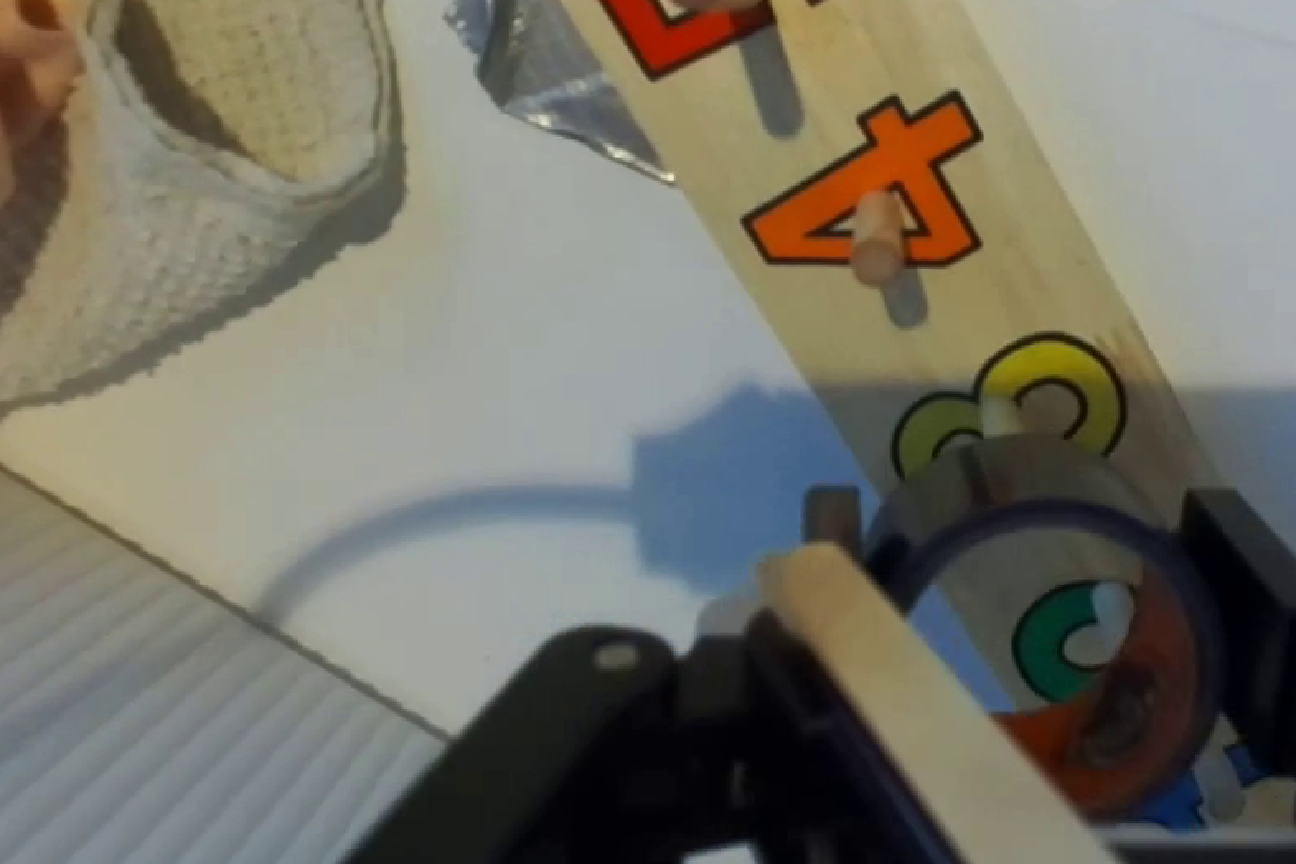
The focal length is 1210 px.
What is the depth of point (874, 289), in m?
0.202
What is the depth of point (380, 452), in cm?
23.5
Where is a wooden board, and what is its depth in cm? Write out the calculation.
Location: (818, 101)
Opposite edges: (743, 282), (1017, 109)
Size in pixels = √((1017 − 743)² + (282 − 109)²) = 324 px
Physical size ≈ 5.3 cm
Distance from the camera = focal length × physical size / size in pixels = 1210 × 5.3 / 324 = 19.8 cm
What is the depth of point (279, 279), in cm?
22.5
